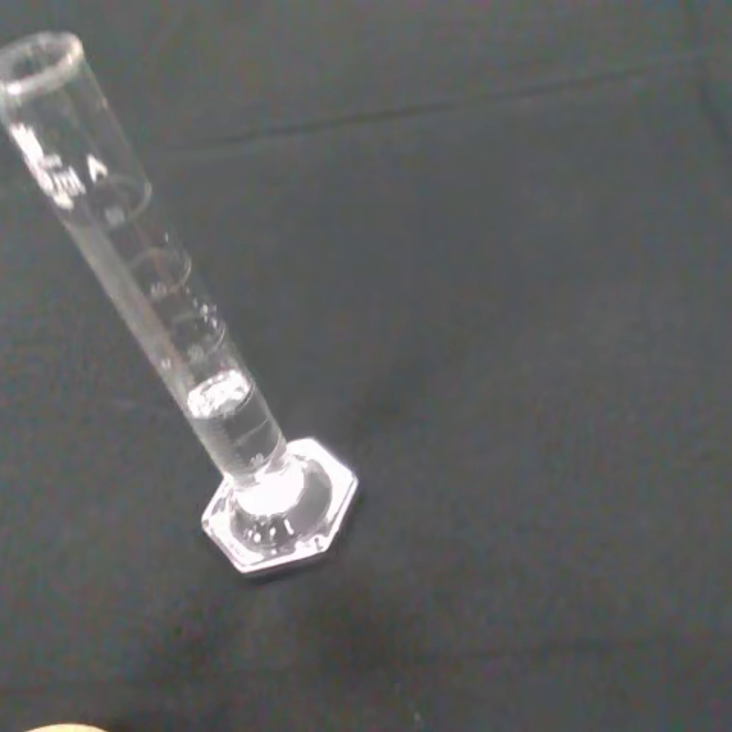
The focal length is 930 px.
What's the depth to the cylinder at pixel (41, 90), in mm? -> The distance from the camera to the cylinder at pixel (41, 90) is 228 millimeters.
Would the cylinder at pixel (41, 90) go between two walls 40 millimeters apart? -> Yes.
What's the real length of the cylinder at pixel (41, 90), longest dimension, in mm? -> Judging from the image, the cylinder at pixel (41, 90) is about 162 millimeters long.
